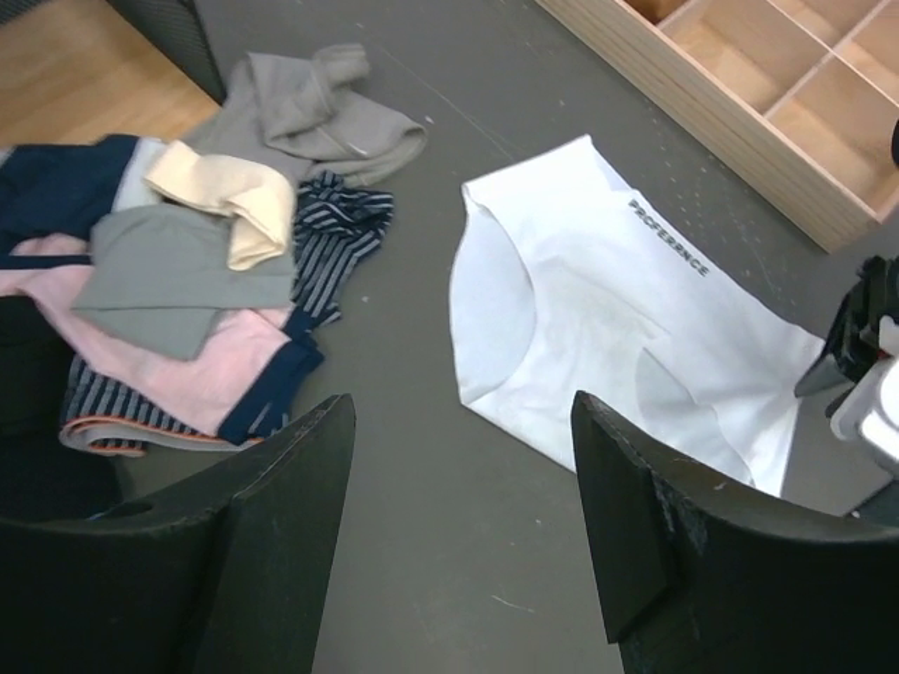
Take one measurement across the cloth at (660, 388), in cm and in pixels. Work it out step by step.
True size ≈ 28.8 cm
Opposite edges: (467, 220), (779, 491)
Apparent size = sqrt((779 - 467)^2 + (491 - 220)^2) = 413 px
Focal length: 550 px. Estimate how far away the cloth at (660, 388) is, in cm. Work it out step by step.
Depth = focal length * true size / apparent size = 550 * 28.8 / 413 = 38.4 cm
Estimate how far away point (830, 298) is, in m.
0.427
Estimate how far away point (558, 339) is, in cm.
38.4
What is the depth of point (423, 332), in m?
0.373
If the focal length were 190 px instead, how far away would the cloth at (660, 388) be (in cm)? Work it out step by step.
Depth = focal length * true size / apparent size = 190 * 28.8 / 413 = 13.2 cm
